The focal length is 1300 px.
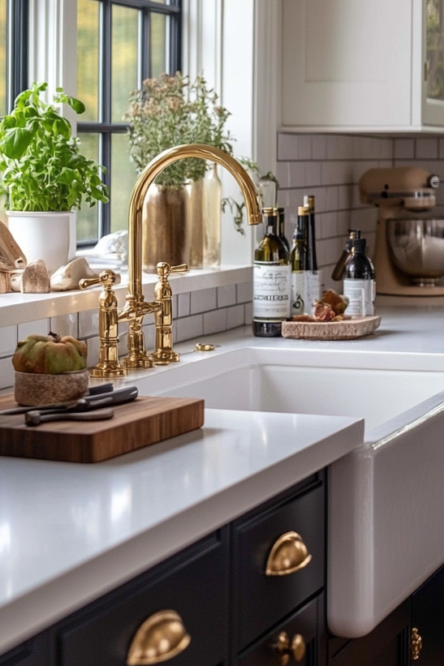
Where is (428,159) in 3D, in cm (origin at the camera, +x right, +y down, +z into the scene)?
(74, -62, 464)

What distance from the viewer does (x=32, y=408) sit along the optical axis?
1.86m

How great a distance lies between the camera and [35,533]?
53.7 inches

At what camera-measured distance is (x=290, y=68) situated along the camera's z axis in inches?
142

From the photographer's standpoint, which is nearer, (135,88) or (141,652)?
(141,652)

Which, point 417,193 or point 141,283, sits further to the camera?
point 417,193

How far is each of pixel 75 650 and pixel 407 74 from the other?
101 inches

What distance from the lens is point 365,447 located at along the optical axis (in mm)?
1970

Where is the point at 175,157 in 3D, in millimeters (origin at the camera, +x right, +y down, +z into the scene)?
(-92, -348, 2563)

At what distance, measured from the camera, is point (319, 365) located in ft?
9.32

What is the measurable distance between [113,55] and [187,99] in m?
0.28

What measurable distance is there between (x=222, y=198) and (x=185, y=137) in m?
0.32

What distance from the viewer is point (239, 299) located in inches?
131

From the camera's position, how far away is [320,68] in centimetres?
360

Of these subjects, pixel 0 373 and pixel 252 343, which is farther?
pixel 252 343

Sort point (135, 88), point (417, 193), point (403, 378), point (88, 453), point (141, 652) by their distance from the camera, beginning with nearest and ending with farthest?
point (141, 652) → point (88, 453) → point (403, 378) → point (135, 88) → point (417, 193)

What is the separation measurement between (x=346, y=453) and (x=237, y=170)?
748 millimetres

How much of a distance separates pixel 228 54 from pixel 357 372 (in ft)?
3.46

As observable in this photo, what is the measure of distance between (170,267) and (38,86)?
1.47 feet

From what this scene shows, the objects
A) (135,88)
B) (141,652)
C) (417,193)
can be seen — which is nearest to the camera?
(141,652)

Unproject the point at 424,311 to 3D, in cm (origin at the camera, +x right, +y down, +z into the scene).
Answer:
(57, -6, 363)

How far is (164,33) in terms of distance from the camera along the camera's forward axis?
133 inches

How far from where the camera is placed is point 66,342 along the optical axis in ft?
6.40
